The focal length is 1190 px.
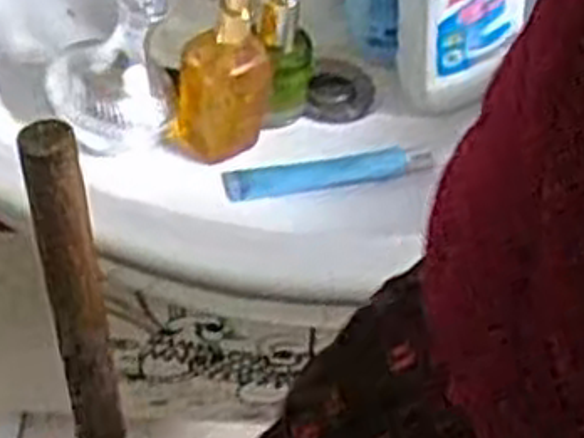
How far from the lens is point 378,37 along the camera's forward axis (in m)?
0.80

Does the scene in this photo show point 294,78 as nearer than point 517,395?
No

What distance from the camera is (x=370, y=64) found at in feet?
2.69

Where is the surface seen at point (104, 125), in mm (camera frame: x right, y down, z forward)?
(-112, -56, 714)

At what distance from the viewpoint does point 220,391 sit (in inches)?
37.83

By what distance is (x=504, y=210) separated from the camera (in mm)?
342

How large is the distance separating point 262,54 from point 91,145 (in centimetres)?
11.7

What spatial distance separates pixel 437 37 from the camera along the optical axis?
0.73 meters

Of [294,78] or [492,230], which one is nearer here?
[492,230]

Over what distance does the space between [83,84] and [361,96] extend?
0.20 m

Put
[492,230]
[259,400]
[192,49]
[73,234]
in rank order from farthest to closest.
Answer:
[259,400] → [192,49] → [73,234] → [492,230]

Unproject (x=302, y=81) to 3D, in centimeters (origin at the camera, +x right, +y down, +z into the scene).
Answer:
(0.7, -8.9, 77.4)

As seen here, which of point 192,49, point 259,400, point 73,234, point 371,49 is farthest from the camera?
point 259,400

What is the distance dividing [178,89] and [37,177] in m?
0.22

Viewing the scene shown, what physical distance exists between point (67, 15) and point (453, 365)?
52.9cm

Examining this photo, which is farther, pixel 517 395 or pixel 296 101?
pixel 296 101

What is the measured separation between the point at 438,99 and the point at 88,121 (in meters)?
0.23

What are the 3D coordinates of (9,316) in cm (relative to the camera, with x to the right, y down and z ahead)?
(-21.7, 7.5, 90.6)

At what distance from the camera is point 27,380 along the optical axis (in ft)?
3.17

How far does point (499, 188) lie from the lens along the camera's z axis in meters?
0.34

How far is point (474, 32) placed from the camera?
748 mm

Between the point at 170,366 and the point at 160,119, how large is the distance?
0.856 ft

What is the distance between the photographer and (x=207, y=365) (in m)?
0.93
